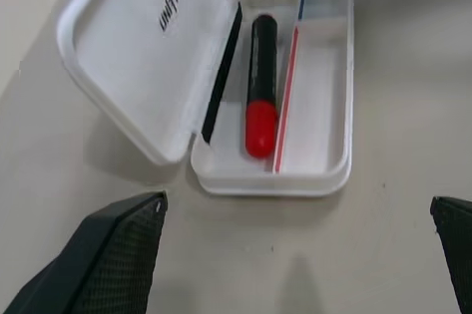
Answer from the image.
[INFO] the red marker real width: 0.6 in
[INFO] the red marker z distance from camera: 8.8 in
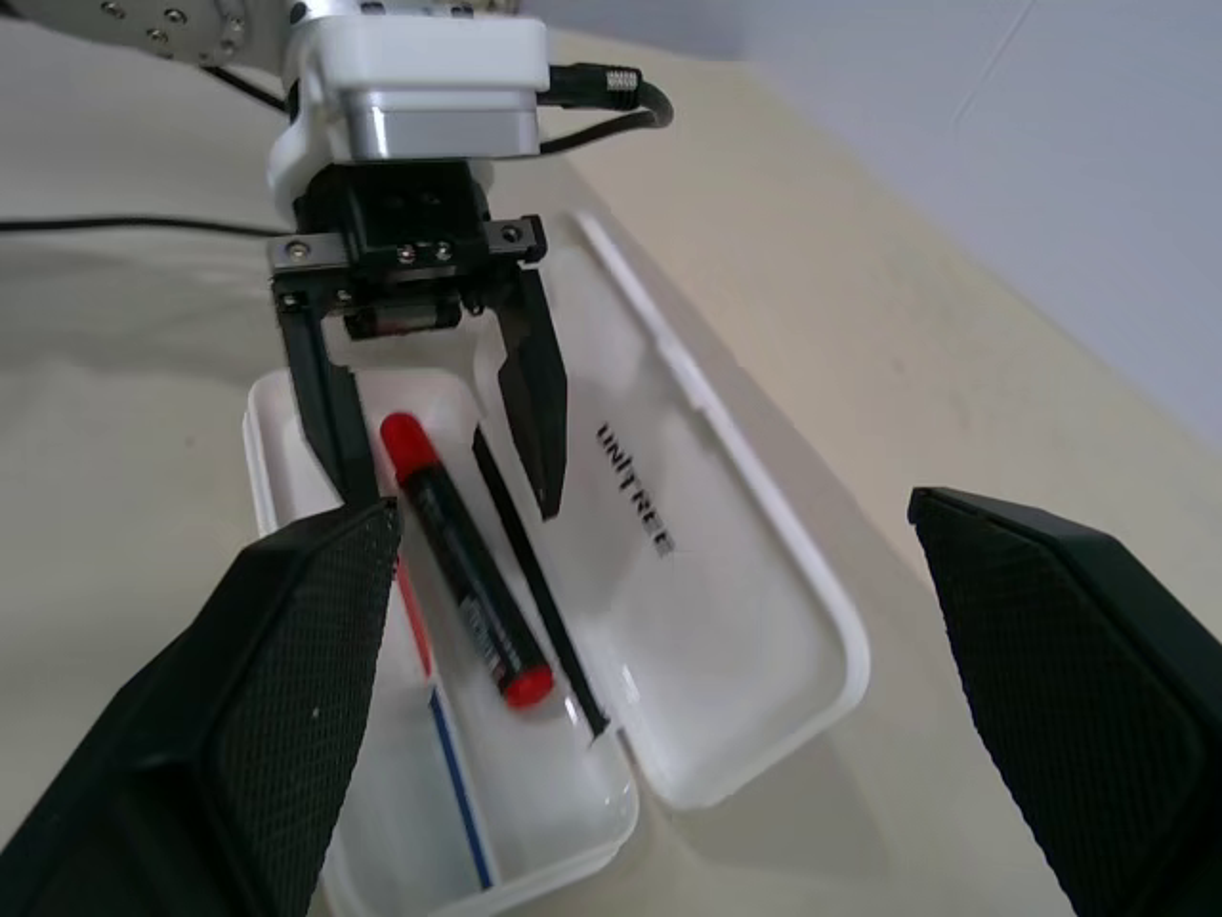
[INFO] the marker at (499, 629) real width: 0.7 in
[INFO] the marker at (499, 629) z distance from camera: 9.4 in
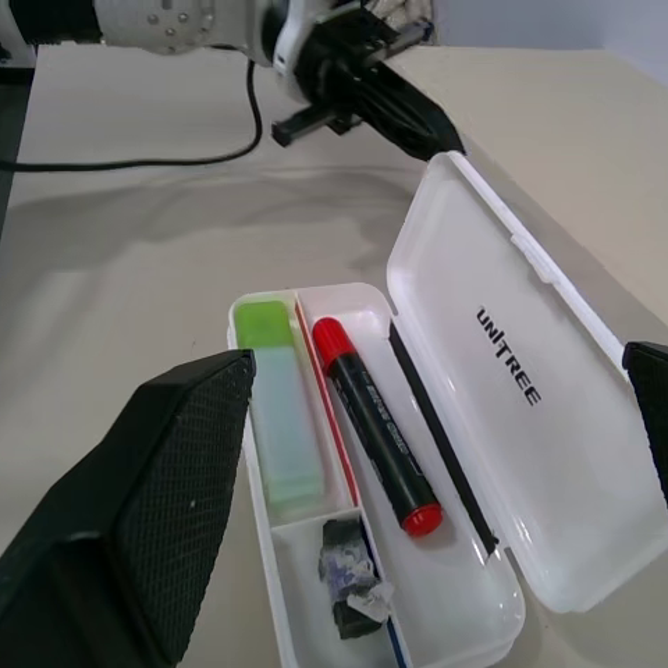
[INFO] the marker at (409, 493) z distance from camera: 8.7 in
